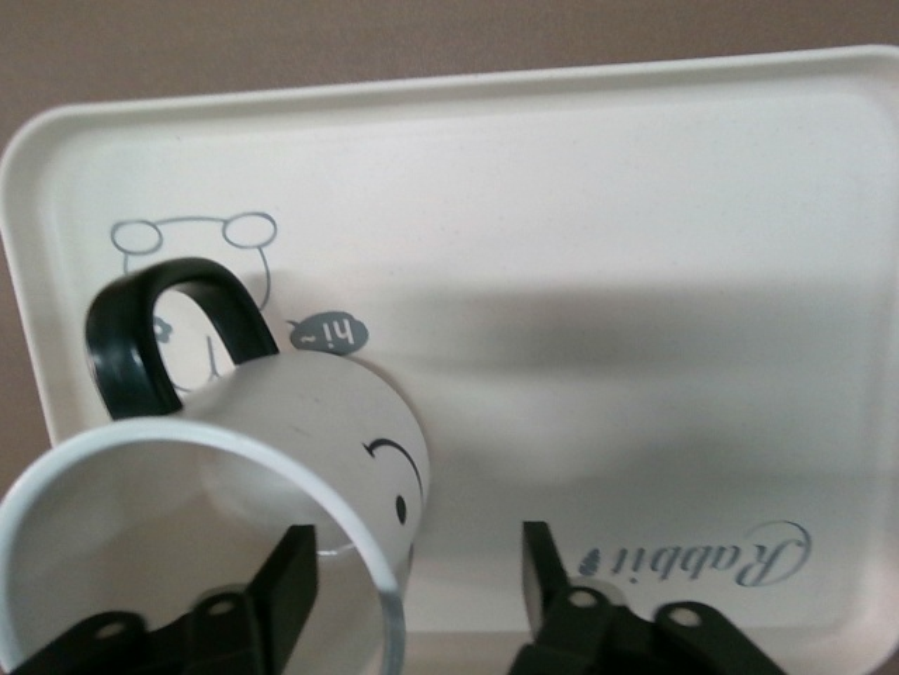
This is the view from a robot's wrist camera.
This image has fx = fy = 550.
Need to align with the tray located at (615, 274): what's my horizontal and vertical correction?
6.5cm to the right, 8.3cm up
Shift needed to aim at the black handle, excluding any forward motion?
6.2cm to the left, 5.7cm up
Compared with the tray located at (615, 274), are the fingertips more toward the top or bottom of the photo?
bottom
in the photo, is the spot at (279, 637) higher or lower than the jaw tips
lower
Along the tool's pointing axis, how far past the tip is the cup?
1.0cm
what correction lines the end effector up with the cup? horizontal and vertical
8.4cm to the left, 0.9cm up
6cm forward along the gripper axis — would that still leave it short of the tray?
no
